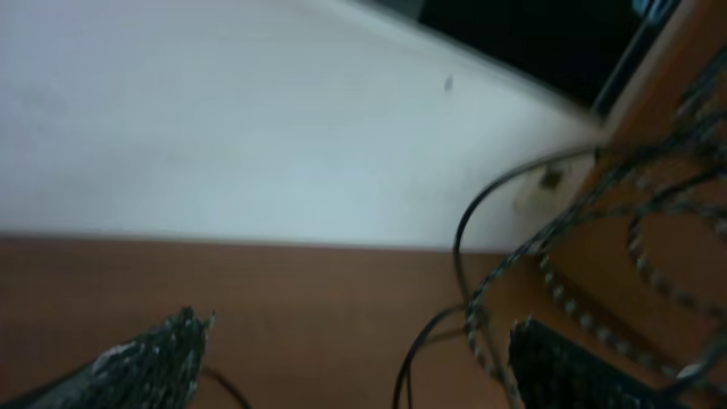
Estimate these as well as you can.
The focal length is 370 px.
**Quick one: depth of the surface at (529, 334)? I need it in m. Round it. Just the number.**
0.09

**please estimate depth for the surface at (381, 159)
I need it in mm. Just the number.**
635

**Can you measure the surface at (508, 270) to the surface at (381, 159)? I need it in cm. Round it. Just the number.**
48

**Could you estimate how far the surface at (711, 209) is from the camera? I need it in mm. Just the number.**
775

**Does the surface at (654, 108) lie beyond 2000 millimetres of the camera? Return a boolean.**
false

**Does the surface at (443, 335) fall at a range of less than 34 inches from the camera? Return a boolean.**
true

